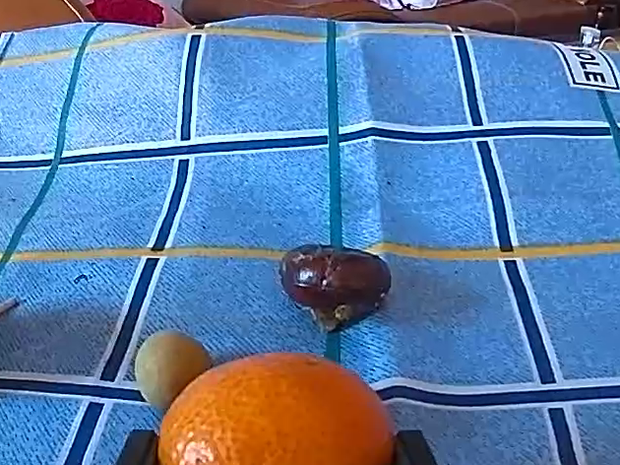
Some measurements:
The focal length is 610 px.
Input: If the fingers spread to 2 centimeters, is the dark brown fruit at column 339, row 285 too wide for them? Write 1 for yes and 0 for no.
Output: 1
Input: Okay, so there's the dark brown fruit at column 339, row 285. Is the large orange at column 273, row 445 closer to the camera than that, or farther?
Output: Closer.
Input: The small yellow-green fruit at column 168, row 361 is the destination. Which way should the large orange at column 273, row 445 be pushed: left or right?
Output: Left.
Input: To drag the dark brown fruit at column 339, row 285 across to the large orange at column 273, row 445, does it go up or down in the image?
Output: Down.
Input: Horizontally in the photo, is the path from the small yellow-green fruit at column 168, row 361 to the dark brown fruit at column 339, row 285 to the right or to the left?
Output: Right.
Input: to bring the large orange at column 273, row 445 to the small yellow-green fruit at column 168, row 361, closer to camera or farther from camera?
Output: Farther.
